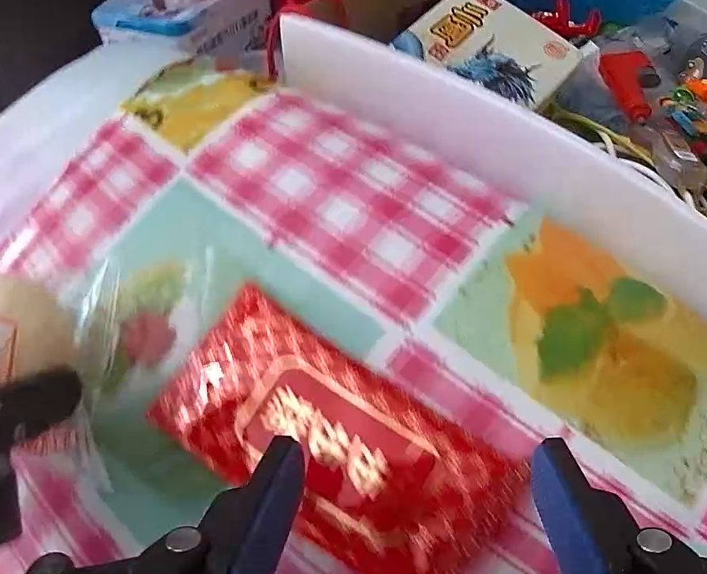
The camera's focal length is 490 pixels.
[INFO] distance from camera to the spot at (142, 462): 15.1 cm
[INFO] the spot at (256, 484) observed depth: 9.4 cm
[INFO] larger camera distance the spot at (372, 101) or the spot at (453, 421): The spot at (372, 101)
[INFO] the spot at (72, 178) range from camera: 21.1 cm
[INFO] estimated 3D distance, the spot at (453, 421) to the spot at (142, 462): 10.9 cm
[INFO] camera range to the spot at (686, 71): 28.2 cm
[INFO] d(the spot at (75, 279), the spot at (372, 101)): 16.3 cm
